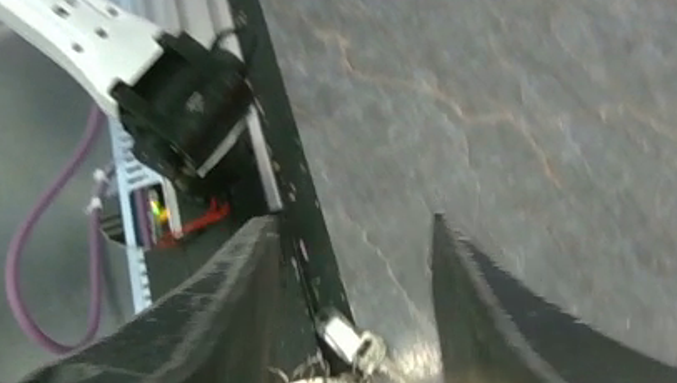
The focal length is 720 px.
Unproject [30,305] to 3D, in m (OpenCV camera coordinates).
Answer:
(-0.240, 0.089, 0.575)

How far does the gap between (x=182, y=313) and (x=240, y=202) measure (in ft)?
1.612

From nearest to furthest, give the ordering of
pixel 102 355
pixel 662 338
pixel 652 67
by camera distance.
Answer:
pixel 102 355 < pixel 662 338 < pixel 652 67

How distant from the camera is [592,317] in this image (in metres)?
0.507

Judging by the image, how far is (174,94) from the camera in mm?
473

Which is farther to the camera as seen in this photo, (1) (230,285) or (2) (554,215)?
(2) (554,215)

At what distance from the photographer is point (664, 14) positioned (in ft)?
2.008

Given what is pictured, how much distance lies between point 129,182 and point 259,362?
1.709 ft

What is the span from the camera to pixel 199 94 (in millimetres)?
474

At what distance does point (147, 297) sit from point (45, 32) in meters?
0.212

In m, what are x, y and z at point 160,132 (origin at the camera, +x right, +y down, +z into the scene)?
(-0.114, -0.039, 0.465)

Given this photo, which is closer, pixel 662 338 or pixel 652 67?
pixel 662 338

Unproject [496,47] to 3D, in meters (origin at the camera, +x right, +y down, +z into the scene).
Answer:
(0.139, -0.127, 0.622)

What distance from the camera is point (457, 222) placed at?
554mm

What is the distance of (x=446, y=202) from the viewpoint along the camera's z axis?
1.846 ft

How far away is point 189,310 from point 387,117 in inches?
20.41

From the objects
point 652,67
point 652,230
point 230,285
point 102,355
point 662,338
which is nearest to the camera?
point 102,355

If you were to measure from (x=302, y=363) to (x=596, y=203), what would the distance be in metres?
0.250

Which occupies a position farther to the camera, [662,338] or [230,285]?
[662,338]

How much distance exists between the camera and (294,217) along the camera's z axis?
1.904ft

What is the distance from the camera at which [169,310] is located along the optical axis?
9.8 centimetres

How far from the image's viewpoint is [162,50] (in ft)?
1.569

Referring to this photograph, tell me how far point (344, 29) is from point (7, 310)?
36.8 cm
